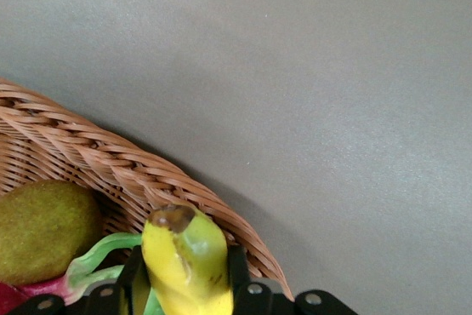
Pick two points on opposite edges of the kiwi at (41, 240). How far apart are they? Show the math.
Physical size ~ 5.8 cm
Endpoints: (21, 185), (56, 277)
Size in the image = sqrt((56 - 21)**2 + (277 - 185)**2) = 98 px
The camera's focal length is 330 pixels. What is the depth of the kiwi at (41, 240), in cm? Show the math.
Distance = focal length * physical size / size in the image = 330 * 5.8 / 98 = 19.5 cm
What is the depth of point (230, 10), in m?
0.215
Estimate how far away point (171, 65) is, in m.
0.223
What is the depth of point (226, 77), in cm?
21.9
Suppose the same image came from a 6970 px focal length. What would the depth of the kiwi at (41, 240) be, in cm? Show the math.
Distance = focal length * physical size / size in the image = 6970 * 5.8 / 98 = 412.5 cm
